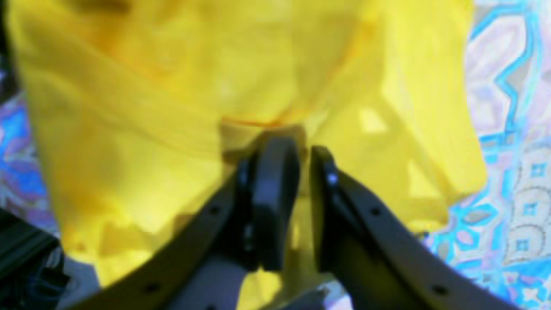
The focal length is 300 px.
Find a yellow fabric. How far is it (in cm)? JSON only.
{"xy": [166, 70], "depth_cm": 13.8}
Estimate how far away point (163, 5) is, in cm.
13.1
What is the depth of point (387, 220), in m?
0.081
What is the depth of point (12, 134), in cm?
16.0
